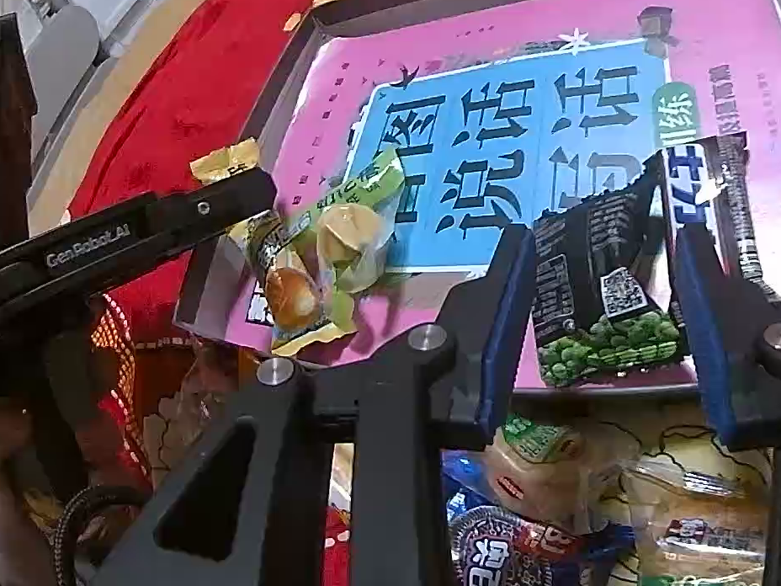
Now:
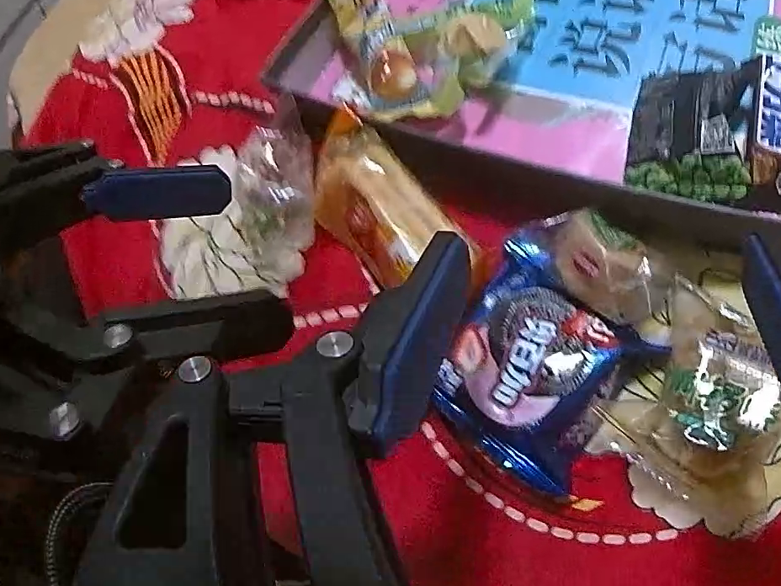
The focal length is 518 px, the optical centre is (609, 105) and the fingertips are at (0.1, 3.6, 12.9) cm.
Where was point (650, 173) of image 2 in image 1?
[564, 349]
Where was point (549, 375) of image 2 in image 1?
out of view
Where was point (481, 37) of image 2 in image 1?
[349, 236]
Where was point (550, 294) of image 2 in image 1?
[494, 510]
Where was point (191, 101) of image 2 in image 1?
[134, 349]
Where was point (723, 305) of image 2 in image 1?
[688, 476]
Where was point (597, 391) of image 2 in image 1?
out of view
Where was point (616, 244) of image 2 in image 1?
[538, 455]
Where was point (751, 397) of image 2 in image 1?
out of view
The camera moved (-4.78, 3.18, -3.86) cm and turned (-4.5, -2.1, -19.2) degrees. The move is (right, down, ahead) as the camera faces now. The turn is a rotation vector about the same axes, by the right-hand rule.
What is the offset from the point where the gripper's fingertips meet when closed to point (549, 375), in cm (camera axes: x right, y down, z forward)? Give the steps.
In image 1: out of view, so can't triangulate
Depth by eye ≈ 14.4 cm
Right of the camera ≈ -1.8 cm
Down from the camera ≈ 8.3 cm
Offset = (right, down, depth) − fingertips = (-1.8, 8.3, 14.4) − (0.1, 3.6, 12.9) = (-1.9, 4.7, 1.5) cm
Between the fingers? no
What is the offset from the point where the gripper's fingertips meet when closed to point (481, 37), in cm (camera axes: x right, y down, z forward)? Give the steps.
In image 1: (349, 236)
Lens distortion: too large to triangulate
Depth by eye ≈ 22.8 cm
Right of the camera ≈ -5.8 cm
Down from the camera ≈ -3.1 cm
Offset = (right, down, depth) − fingertips = (-5.8, -3.1, 22.8) − (0.1, 3.6, 12.9) = (-5.9, -6.7, 9.9) cm
Between the fingers? no
